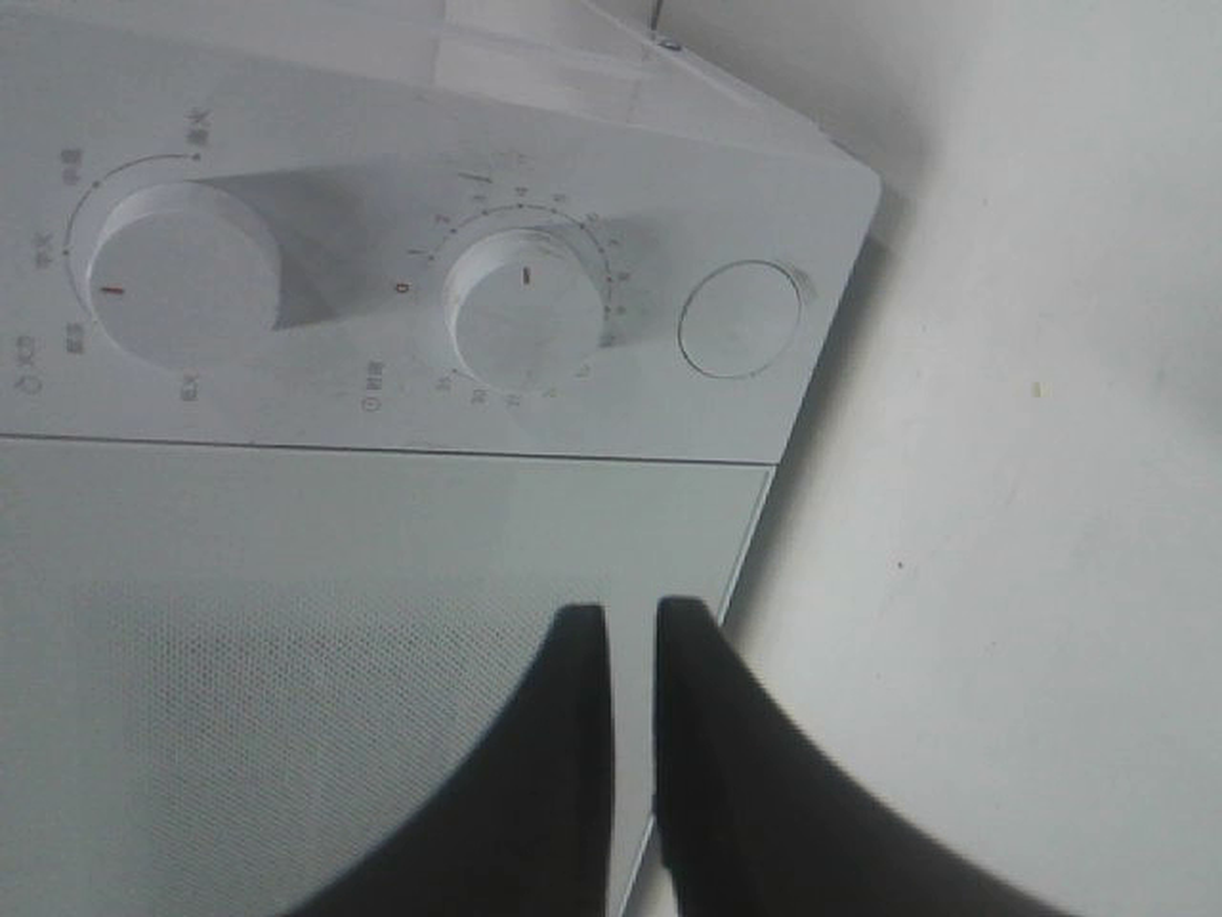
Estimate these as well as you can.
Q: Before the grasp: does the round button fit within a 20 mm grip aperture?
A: No.
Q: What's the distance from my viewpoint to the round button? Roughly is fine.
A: Somewhere near 259 mm.
